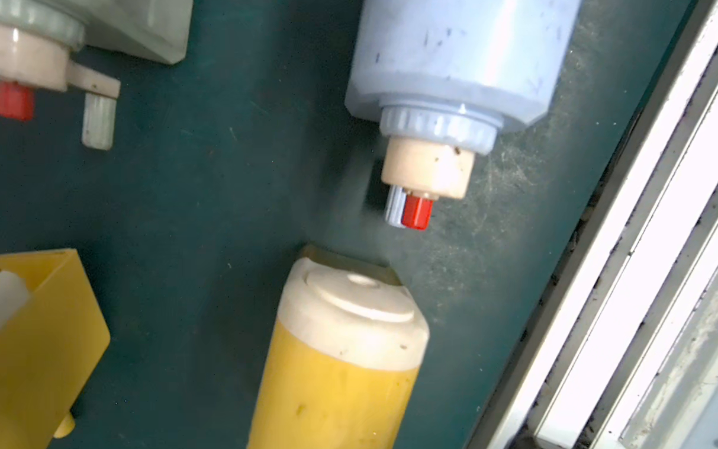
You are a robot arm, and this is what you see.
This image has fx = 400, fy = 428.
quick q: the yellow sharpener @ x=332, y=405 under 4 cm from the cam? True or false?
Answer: False.
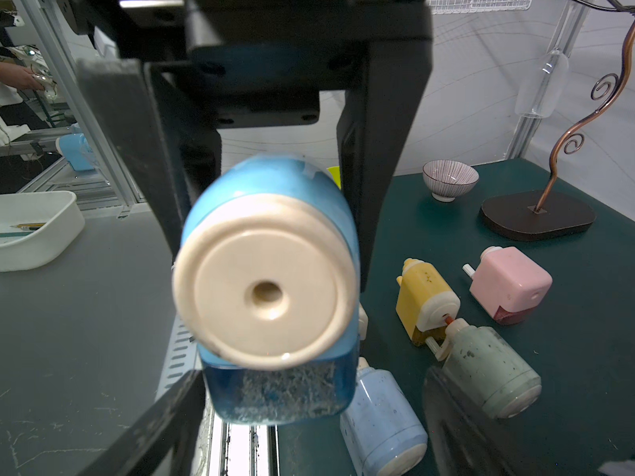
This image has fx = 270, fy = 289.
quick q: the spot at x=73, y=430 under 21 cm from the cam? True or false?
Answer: False.
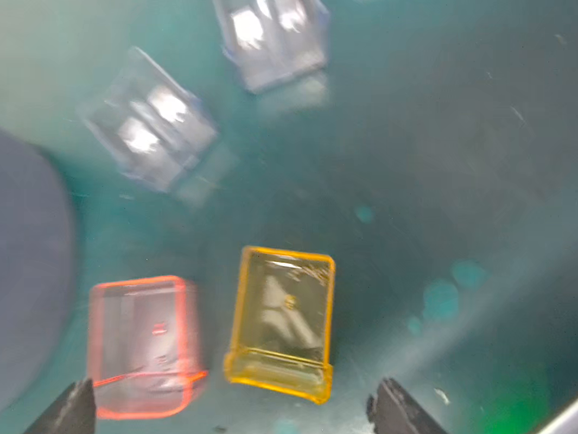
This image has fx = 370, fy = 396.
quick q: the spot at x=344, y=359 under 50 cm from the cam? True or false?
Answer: True.
